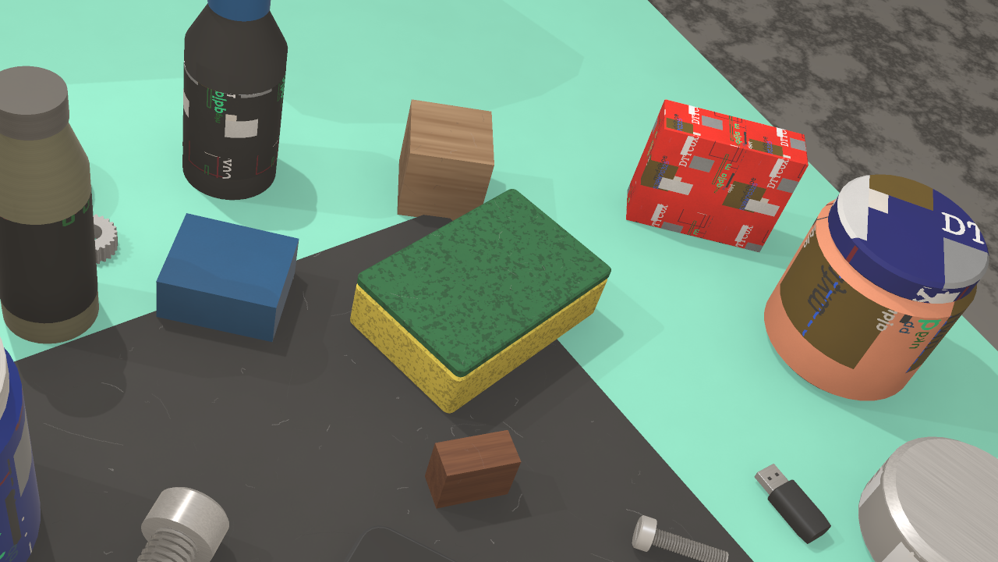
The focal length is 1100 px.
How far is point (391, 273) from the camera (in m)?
0.54
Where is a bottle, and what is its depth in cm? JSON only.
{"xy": [44, 211], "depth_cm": 45.2}
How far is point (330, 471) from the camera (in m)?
0.50
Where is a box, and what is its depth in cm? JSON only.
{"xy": [715, 176], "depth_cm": 62.7}
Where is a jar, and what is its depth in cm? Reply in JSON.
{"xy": [875, 286], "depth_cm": 54.4}
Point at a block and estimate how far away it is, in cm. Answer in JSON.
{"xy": [444, 160], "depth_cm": 59.2}
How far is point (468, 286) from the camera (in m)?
0.54
